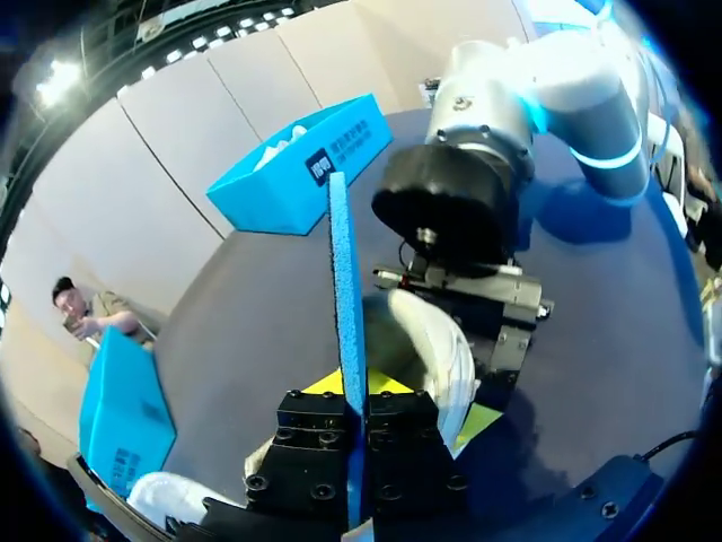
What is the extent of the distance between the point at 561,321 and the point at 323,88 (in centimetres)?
253.7

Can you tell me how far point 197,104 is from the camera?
1048mm

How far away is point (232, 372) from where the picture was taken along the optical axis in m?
0.270

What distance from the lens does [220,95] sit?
3.807ft

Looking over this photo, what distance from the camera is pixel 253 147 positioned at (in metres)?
1.541

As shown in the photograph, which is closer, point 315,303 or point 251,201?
point 315,303

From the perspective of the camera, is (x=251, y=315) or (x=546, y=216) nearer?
(x=546, y=216)

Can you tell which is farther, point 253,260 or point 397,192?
point 253,260

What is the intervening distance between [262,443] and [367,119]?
0.598 meters

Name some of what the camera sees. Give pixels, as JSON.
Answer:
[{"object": "white shoe", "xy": [440, 357]}, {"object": "thin blue insole", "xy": [344, 282]}]

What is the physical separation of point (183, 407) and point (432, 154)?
44.3 cm

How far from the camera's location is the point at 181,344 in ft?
1.193

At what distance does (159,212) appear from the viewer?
1069 mm

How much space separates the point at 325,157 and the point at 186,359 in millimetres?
443

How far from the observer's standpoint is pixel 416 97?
1.857m

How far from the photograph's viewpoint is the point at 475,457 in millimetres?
124

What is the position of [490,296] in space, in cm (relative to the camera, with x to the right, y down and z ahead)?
(7.4, 1.1, 12.0)

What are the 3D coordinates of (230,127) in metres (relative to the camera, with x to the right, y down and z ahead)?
(-0.954, -1.111, 1.330)
